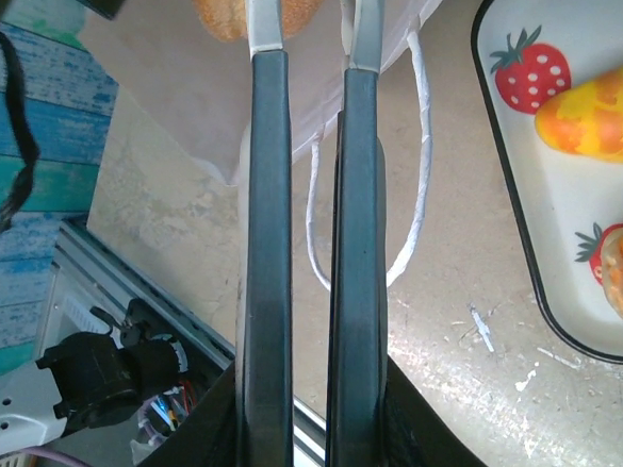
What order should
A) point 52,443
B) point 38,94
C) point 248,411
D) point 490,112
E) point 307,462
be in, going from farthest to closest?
point 52,443 → point 38,94 → point 307,462 → point 490,112 → point 248,411

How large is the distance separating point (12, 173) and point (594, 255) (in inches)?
26.41

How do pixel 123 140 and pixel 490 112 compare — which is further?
pixel 123 140

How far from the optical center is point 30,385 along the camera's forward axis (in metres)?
0.35

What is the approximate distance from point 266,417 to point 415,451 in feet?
0.08

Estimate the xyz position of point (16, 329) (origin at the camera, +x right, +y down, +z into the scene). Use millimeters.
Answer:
(-481, 156, 667)

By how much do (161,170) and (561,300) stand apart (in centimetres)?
44.1

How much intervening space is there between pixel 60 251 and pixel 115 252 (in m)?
0.15

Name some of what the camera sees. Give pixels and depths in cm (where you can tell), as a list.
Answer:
- beige bench [444, 331]: 32.8 cm
- fake bread [220, 6]
- strawberry tray [539, 203]: 28.7 cm

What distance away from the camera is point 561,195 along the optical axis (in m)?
0.28

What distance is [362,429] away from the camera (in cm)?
7.4

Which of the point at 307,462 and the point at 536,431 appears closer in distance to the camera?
the point at 536,431

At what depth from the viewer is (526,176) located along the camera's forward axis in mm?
291

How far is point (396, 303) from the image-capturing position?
1.147 ft

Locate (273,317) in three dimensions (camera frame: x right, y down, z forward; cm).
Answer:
(-0.7, 1.5, 7.6)

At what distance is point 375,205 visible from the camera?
0.08 metres

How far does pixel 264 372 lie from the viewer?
7.4 centimetres

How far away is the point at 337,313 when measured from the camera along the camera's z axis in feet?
0.26
